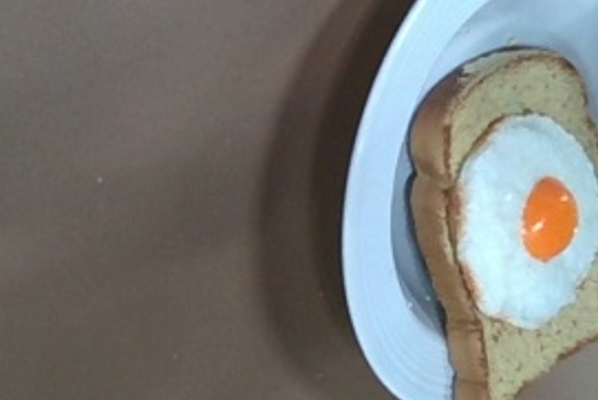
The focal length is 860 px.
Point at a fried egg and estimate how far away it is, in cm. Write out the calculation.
Pixel: (528, 235)
Opposite edges: (518, 322), (540, 116)
Span in the image = √((540 - 518)² + (322 - 116)²) = 207 px
Actual span ≈ 8.8 cm
Depth = focal length · actual span / span in the image = 860 · 8.8 / 207 = 36.6 cm
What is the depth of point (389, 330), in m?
0.33
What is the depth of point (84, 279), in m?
0.28
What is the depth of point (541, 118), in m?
0.37
